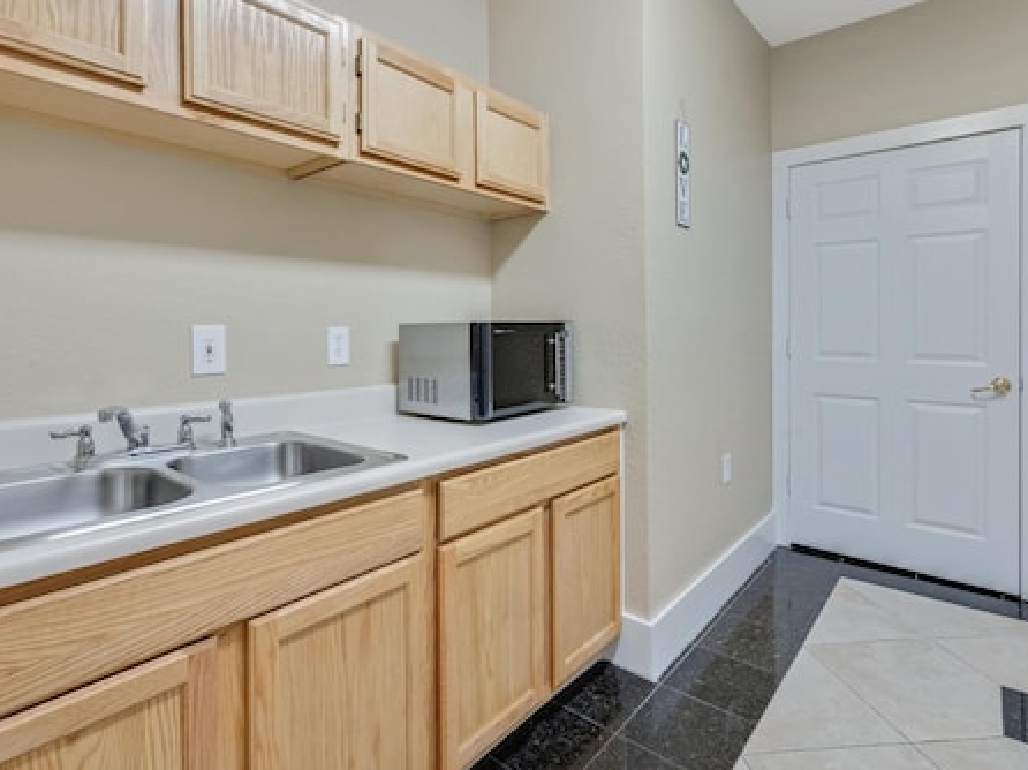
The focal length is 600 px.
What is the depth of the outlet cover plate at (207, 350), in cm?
157.9
